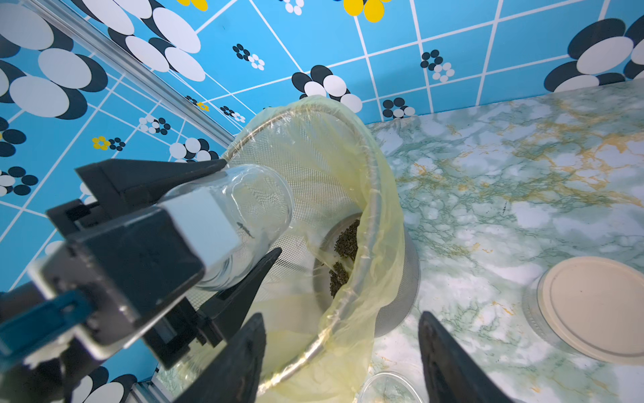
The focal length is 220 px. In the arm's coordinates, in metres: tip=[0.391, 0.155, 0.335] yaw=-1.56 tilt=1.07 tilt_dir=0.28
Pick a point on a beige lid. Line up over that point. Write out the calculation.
Beige lid: pixel (591, 290)
Where the gripper would land: (431, 339)
Error right in the image ≈ 0.157 m
Error up in the image ≈ 0.032 m
Image right, in the arm's axes = (cos(yaw), sin(yaw)) = (cos(-1.56), sin(-1.56)) = (0.011, -1.000)
Image up, in the arm's axes = (-sin(yaw), cos(yaw)) = (1.000, 0.011)
Move = error right · image right + error up · image up = 0.157 · (0.011, -1.000) + 0.032 · (1.000, 0.011) = (0.034, -0.157) m
Target = tip + move = (0.391, 0.155) + (0.034, -0.157) = (0.425, -0.002) m
Distance to move = √(0.034² + (-0.157)²) = 0.161 m
Lined up already (within 0.02 m)? 0.161 ≥ 0.02, so no
